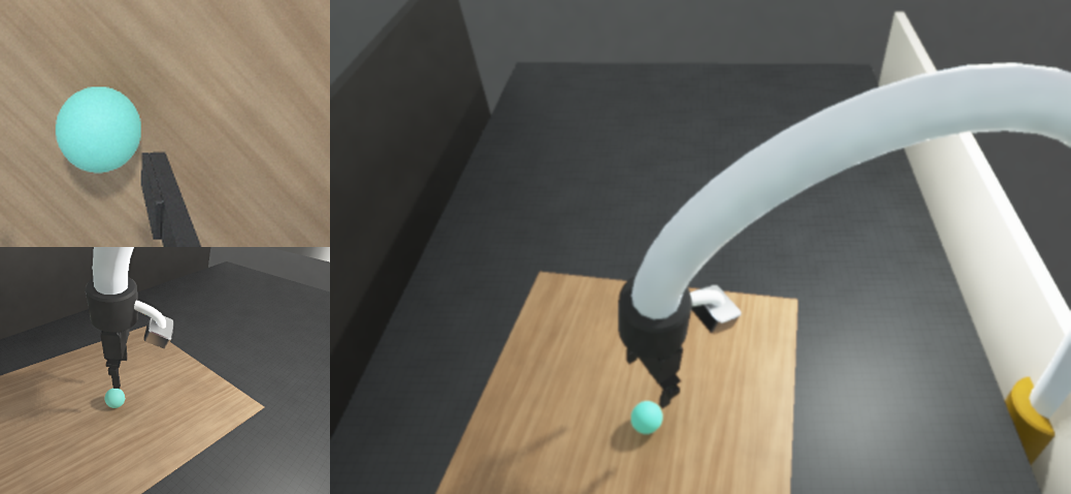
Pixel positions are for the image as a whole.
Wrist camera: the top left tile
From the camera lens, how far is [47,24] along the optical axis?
178 mm

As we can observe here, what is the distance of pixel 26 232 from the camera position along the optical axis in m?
0.23

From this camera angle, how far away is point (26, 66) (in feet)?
0.61

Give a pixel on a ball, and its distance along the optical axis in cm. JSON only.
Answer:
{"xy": [98, 129], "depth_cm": 16.0}

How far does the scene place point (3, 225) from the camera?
9.01 inches

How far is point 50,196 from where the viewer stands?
220 mm

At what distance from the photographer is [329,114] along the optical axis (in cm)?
20.0
